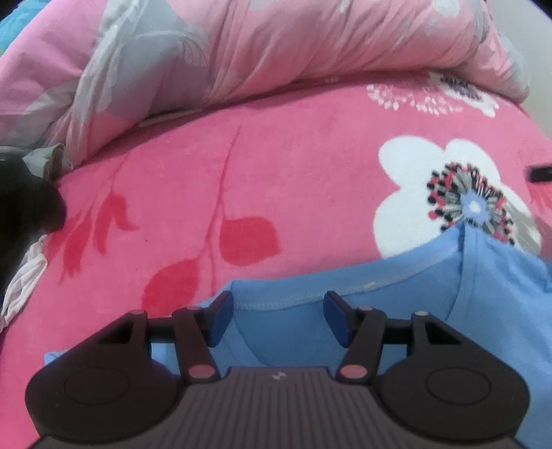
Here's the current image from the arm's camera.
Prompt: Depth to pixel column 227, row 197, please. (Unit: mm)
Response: 222

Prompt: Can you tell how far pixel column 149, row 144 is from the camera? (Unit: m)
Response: 0.276

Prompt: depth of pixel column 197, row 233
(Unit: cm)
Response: 20.1

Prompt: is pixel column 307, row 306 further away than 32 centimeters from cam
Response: No.

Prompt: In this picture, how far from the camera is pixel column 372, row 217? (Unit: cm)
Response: 20.8

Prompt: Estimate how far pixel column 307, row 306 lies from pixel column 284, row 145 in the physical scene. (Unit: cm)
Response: 17.2

